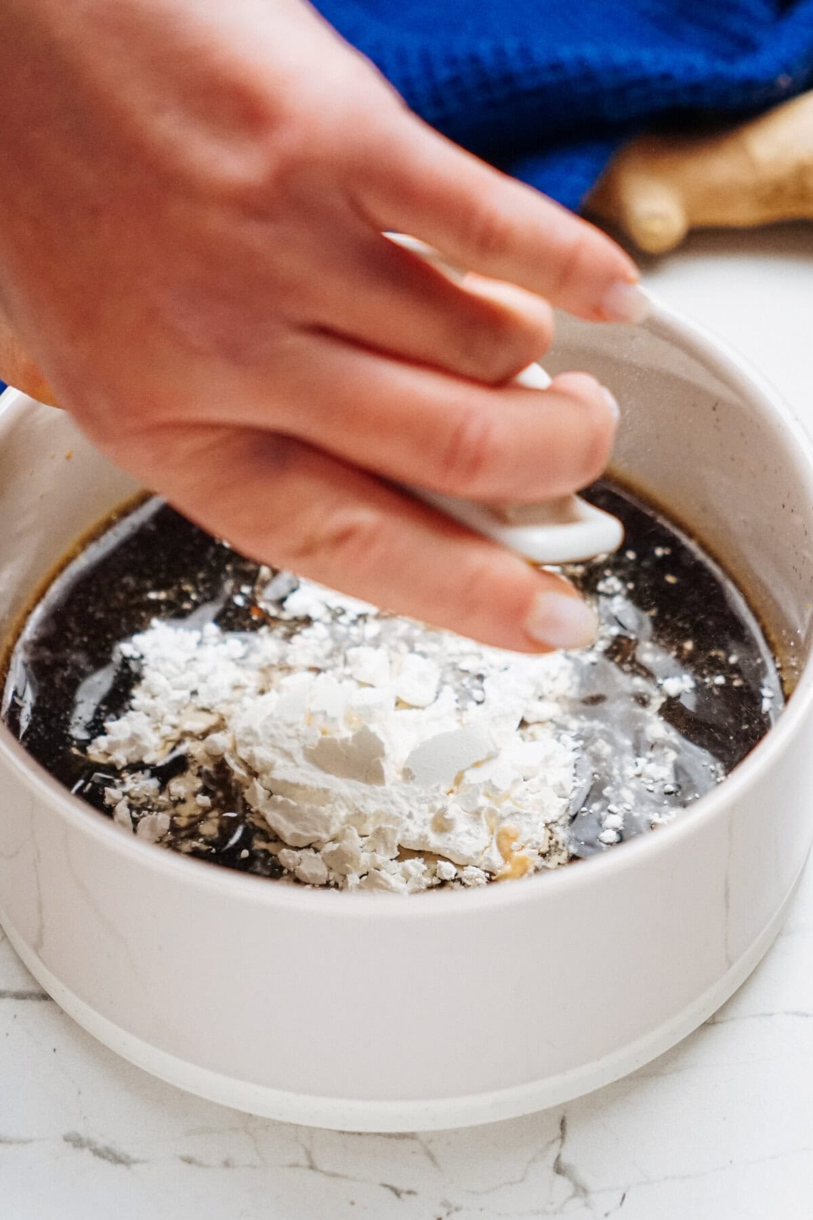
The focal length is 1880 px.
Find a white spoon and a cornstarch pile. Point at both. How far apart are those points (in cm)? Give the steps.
White spoon: at (526, 521), depth ~ 31.2 cm
Cornstarch pile: at (356, 743), depth ~ 38.7 cm
Offset across the image ~ 5.2 cm
Depth offset = 38.7 - 31.2 = 7.5 cm
Straight-line distance = sqrt(offset across the image**2 + depth offset**2) = sqrt(5.2**2 + 7.5**2) = 9.1 cm
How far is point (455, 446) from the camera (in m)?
0.288
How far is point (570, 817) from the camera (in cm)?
38.5
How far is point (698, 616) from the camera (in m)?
0.433
